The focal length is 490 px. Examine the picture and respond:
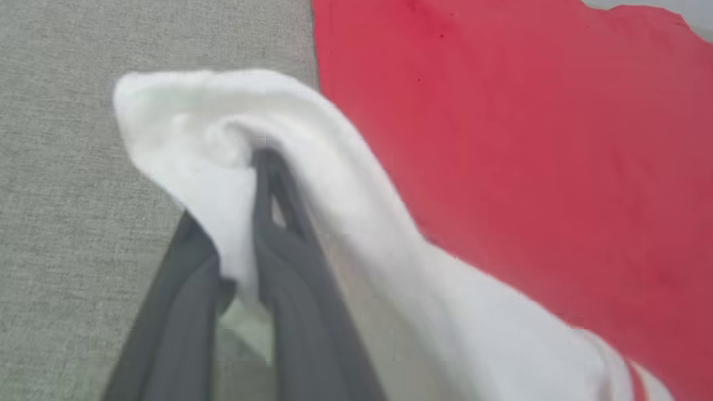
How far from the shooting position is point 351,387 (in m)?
0.062

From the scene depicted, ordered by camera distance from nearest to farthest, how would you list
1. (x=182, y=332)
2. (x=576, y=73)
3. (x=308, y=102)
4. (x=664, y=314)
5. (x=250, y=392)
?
(x=182, y=332)
(x=308, y=102)
(x=250, y=392)
(x=664, y=314)
(x=576, y=73)

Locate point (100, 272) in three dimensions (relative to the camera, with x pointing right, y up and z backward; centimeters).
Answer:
(-8.6, -2.5, -15.6)

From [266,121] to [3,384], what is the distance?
0.115 meters

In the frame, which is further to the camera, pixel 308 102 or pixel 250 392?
pixel 250 392

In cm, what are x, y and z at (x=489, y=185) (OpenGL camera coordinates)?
(6.0, 0.8, -24.1)

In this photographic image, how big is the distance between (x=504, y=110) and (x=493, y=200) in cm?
7.0

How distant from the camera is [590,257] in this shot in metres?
0.234

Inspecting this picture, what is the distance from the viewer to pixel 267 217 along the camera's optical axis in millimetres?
79

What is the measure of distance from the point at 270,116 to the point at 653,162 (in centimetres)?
26.4

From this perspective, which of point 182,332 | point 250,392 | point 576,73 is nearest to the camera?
point 182,332

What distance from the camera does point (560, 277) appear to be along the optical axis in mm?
220

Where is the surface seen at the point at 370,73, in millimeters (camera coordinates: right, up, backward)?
(8, 70, -267)

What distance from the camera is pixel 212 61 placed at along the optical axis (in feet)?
0.770

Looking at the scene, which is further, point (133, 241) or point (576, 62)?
point (576, 62)

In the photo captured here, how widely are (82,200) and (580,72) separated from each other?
11.89 inches

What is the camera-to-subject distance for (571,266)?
8.90 inches

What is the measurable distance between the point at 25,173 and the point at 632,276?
253 millimetres

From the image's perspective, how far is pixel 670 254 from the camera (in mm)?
249

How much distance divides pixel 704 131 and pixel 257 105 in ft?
1.074

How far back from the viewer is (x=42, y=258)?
152 millimetres

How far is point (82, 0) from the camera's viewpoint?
238 millimetres

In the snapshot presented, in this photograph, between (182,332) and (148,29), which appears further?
(148,29)
